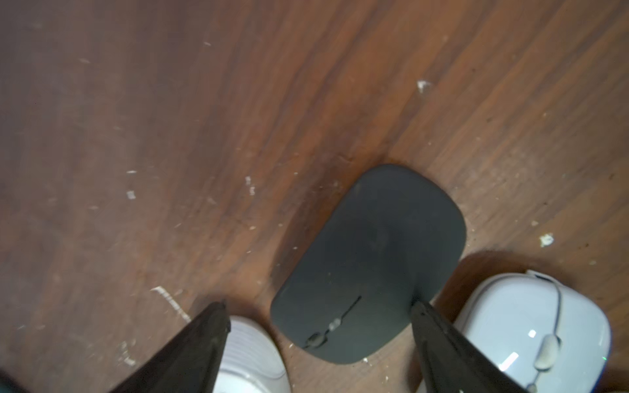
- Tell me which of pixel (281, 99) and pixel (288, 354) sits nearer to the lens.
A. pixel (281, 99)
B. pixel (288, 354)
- A
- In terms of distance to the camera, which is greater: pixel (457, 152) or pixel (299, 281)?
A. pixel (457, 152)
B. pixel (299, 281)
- B
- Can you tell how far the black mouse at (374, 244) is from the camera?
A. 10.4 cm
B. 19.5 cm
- A
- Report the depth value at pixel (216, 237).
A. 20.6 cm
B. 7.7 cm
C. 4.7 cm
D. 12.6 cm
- D
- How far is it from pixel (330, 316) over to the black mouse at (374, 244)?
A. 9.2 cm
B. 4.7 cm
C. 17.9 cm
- B
